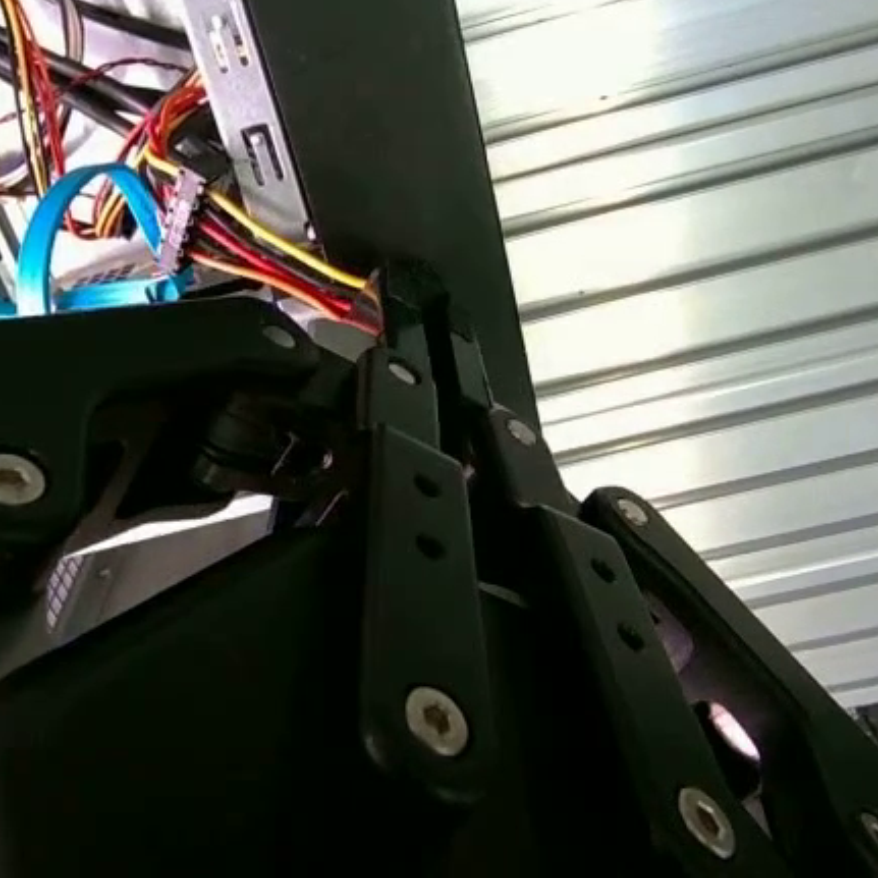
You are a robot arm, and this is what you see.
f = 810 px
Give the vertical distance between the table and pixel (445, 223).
17.6 cm.
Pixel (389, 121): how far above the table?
17.6 cm.
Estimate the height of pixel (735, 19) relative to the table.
0.0 cm.
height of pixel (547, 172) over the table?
0.0 cm.
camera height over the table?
33.3 cm.
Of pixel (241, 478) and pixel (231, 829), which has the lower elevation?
Pixel (241, 478).
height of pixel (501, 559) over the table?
24.7 cm.
